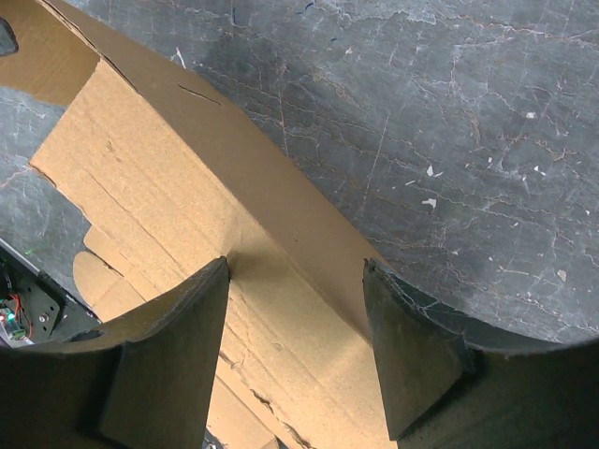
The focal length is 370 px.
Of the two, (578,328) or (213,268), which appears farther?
(578,328)

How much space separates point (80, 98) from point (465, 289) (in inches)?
11.54

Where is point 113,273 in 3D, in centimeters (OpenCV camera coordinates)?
(-21.4, 5.5, 41.8)

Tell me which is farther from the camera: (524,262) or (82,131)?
(524,262)

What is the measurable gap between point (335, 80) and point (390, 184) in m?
0.093

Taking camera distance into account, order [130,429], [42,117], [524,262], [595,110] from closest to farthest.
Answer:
[130,429]
[595,110]
[524,262]
[42,117]

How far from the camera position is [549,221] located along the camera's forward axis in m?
0.267

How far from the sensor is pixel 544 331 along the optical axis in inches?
11.45

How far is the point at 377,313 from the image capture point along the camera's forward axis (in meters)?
0.123

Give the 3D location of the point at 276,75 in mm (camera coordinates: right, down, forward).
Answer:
(-19, -124, 299)

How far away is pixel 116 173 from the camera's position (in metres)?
0.150

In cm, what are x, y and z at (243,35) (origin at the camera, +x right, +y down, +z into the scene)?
(-4.6, -15.7, 29.8)

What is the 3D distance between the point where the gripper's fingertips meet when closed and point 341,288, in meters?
0.025

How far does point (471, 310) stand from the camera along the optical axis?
30.4 centimetres

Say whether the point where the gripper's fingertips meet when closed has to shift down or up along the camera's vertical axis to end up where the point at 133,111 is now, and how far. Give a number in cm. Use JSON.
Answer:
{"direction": "up", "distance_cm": 6.2}

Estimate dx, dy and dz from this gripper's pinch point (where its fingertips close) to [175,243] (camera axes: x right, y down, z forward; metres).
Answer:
(-0.049, -0.009, 0.001)

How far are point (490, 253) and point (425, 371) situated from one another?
0.243 meters

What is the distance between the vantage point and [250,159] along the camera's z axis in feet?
0.678

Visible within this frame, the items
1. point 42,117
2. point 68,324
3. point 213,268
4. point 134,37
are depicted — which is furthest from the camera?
point 68,324

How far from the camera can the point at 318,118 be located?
0.980ft

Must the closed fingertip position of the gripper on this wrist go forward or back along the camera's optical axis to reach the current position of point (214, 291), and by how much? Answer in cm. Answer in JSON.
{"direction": "back", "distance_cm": 2.8}

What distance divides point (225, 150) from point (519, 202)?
0.221 metres

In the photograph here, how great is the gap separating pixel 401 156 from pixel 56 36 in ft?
0.790

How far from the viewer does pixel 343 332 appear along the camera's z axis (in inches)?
5.53

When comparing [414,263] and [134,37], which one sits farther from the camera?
[134,37]

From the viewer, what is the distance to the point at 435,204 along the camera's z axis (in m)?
0.289

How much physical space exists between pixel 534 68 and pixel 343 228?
169 millimetres
